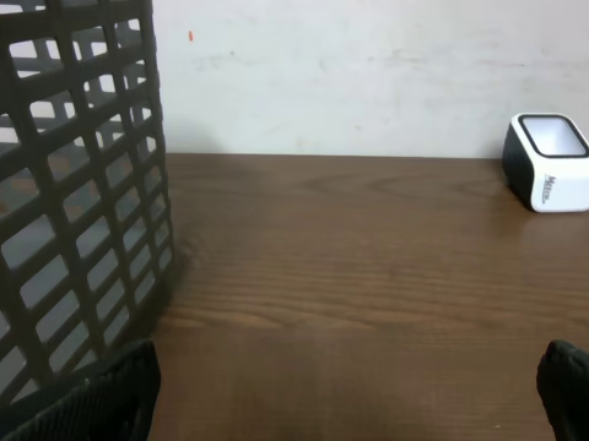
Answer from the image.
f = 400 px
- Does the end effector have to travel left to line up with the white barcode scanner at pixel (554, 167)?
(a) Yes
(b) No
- b
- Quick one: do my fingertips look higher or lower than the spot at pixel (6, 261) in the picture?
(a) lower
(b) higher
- a
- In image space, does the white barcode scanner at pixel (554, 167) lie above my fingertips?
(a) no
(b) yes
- b
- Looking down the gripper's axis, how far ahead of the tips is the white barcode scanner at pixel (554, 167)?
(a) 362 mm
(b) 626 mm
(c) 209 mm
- a
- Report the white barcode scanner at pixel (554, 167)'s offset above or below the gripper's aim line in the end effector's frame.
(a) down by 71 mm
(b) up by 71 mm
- a
